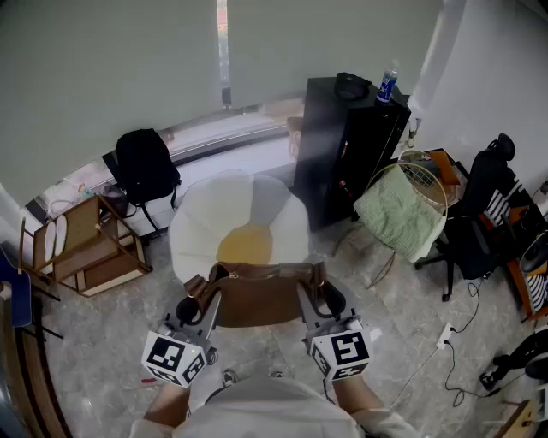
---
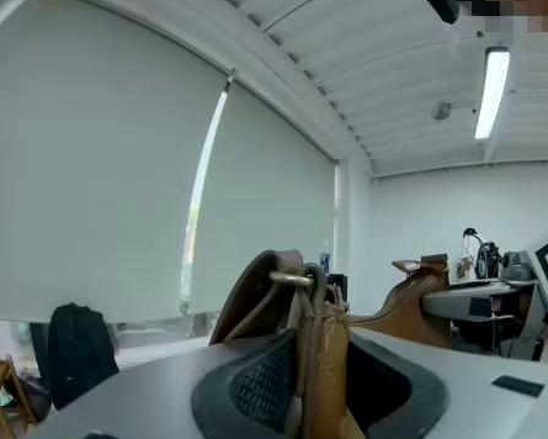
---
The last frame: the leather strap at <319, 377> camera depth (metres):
0.07
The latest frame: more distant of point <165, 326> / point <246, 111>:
point <246, 111>
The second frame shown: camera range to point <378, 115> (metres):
1.98
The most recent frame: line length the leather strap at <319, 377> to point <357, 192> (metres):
2.87
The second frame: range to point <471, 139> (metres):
1.67
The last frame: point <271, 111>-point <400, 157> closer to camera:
point <271, 111>
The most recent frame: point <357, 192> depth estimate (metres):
2.61
